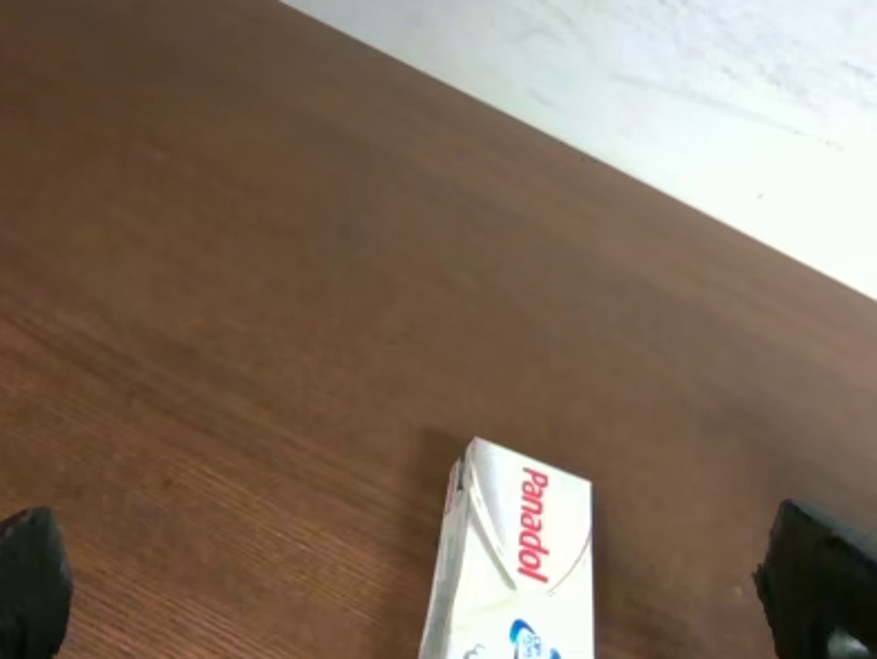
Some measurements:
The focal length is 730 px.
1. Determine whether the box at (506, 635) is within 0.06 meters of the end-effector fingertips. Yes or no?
no
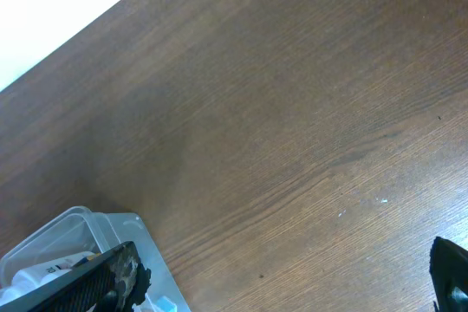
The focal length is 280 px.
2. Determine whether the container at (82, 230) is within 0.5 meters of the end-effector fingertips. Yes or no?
yes
